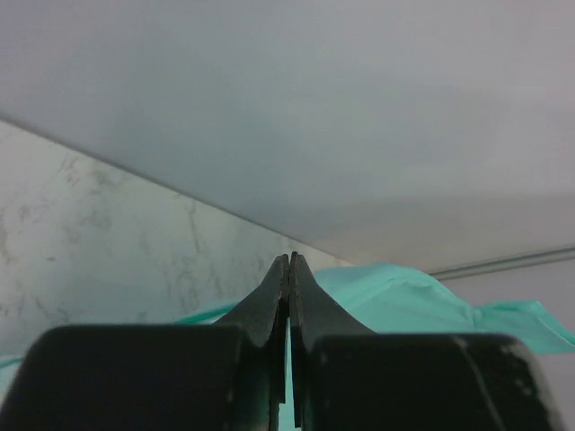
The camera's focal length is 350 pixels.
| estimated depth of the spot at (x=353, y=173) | 22.4 inches |
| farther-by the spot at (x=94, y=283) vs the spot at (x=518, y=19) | 7.3 inches |
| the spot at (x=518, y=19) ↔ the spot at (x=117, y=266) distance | 22.9 inches |
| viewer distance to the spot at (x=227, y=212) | 28.1 inches |
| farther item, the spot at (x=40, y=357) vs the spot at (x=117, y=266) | The spot at (x=117, y=266) |
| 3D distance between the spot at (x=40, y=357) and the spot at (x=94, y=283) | 21.6 inches |
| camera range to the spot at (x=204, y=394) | 1.2 inches |
